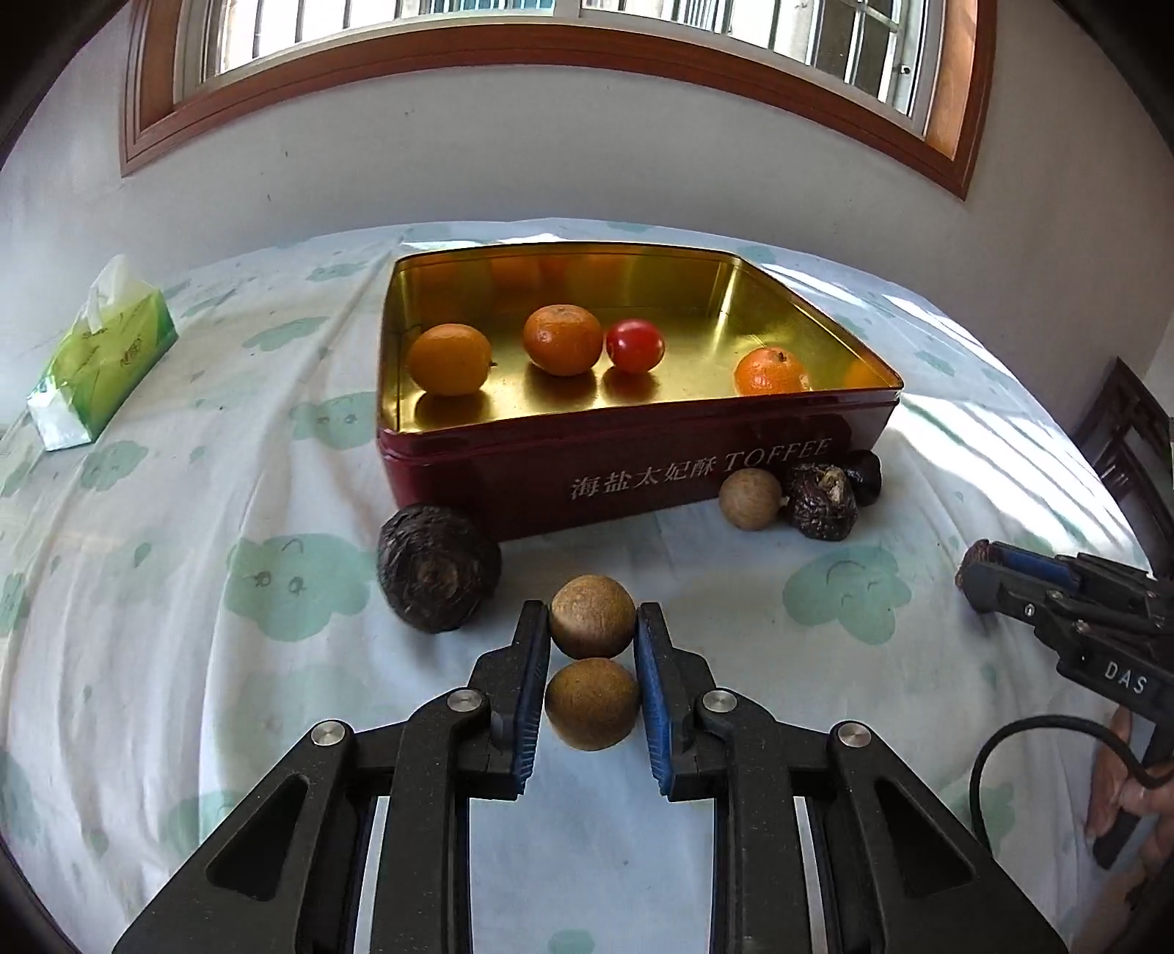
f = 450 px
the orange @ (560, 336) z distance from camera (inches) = 8.3
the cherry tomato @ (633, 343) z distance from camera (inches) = 8.7
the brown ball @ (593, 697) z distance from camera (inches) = 3.9
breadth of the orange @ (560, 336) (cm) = 4.0
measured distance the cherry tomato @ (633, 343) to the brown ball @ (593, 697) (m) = 0.178
